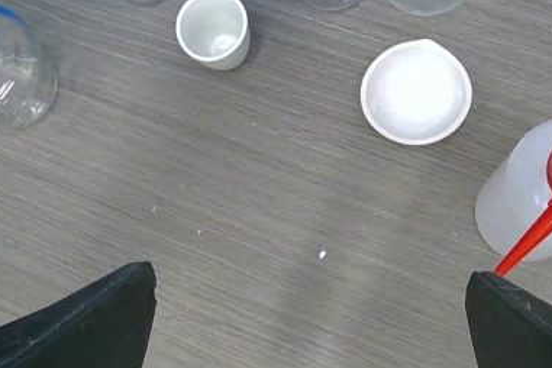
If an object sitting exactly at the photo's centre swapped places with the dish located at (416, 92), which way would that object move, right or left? Right
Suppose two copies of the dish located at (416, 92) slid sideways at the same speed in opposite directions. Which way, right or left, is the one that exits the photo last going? Left
